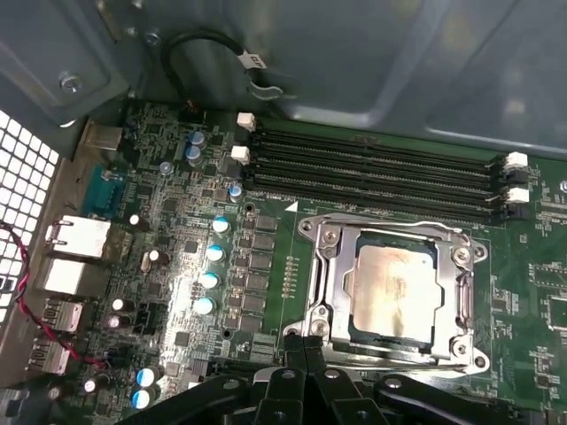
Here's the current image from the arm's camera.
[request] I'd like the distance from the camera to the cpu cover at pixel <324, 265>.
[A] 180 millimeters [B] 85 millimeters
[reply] [A] 180 millimeters
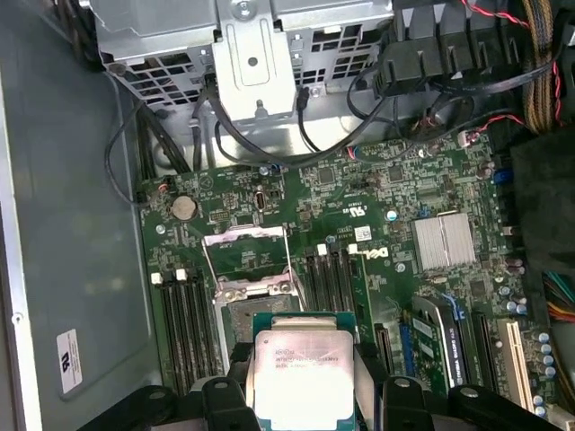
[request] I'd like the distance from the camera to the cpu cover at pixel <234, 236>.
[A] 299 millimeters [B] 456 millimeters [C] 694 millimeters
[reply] [A] 299 millimeters
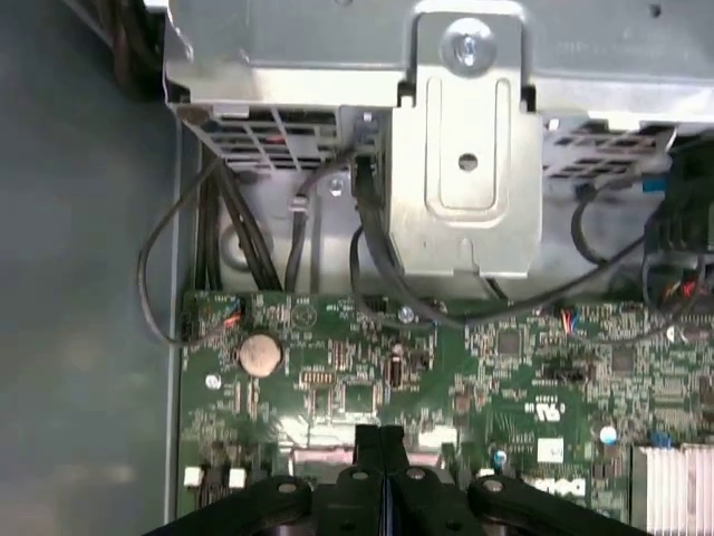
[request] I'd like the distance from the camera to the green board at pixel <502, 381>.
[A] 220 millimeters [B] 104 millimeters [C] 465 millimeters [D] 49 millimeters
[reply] [A] 220 millimeters
